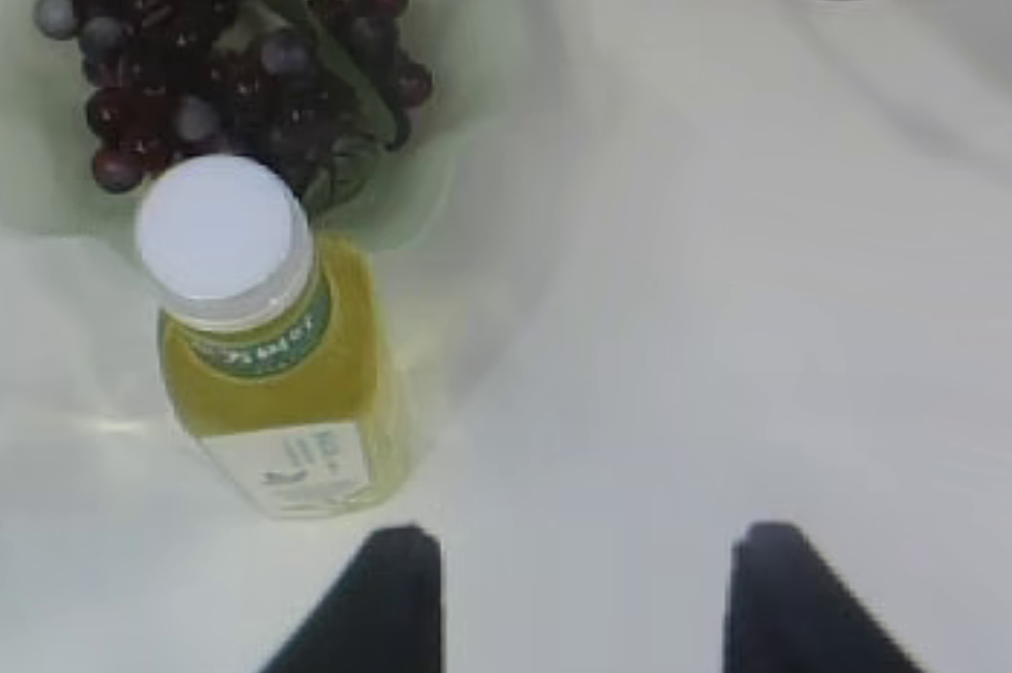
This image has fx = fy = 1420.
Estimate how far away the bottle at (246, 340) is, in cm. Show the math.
True span ≈ 6.0 cm
Edge pixels: (160, 362), (374, 310)
Span in pixels = √((374 - 160)² + (362 - 310)²) = 220 px
Distance from the camera = focal length · true span / span in pixels = 1420 · 6.0 / 220 = 38.7 cm
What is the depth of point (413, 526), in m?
0.516
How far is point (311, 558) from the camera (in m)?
0.512
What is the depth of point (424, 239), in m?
0.558
